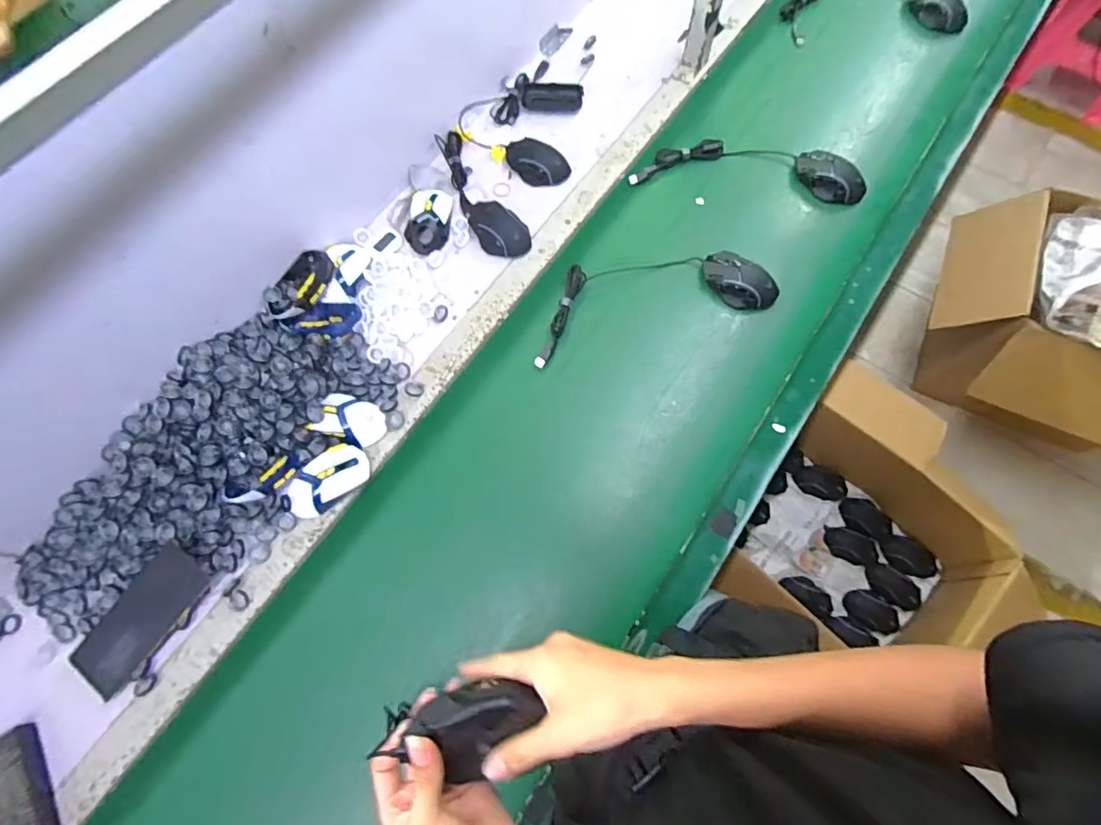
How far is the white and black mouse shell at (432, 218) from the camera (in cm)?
87.2
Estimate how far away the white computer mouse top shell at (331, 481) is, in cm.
72.2
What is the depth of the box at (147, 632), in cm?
66.3
